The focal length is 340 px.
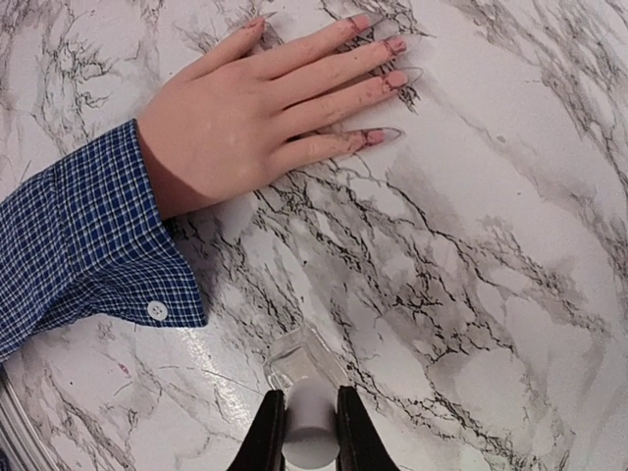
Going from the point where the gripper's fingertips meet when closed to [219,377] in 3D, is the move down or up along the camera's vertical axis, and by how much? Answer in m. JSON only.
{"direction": "down", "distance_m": 0.032}

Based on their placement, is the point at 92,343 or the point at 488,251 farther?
the point at 92,343

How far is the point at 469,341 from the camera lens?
0.17 m

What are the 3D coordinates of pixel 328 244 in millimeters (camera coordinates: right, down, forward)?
(12, 6, 178)

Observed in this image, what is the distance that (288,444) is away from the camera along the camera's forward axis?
0.06 m

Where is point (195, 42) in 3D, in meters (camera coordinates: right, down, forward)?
(-0.074, -0.128, 0.196)

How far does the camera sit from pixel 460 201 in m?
0.17

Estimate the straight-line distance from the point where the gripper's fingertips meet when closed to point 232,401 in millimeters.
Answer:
106

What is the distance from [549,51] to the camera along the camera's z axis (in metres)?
0.17

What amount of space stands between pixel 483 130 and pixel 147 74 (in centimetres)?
21.9

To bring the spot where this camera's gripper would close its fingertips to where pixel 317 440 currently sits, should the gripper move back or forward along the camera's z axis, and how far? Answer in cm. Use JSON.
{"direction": "back", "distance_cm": 2.2}

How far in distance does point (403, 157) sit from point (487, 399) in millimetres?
149

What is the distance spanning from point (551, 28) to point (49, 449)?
1.721 ft

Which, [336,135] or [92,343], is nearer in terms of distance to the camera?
[336,135]

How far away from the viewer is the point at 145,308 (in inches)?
6.93

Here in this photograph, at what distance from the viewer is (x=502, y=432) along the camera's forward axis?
0.523ft

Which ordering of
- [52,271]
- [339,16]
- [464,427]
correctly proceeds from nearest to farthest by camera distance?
[52,271], [464,427], [339,16]

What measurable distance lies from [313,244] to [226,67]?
0.10m

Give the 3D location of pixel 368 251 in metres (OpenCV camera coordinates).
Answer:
(0.033, 0.010, 0.176)

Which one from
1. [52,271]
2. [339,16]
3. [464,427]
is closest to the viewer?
[52,271]

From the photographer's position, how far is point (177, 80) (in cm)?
16.7

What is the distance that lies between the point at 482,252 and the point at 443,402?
0.09m

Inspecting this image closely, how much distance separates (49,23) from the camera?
0.720 feet

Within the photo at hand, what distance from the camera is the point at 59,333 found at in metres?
0.19

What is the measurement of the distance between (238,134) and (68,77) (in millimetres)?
187

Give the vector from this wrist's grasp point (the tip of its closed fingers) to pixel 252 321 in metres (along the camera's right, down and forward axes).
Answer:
(-0.030, -0.004, 0.086)
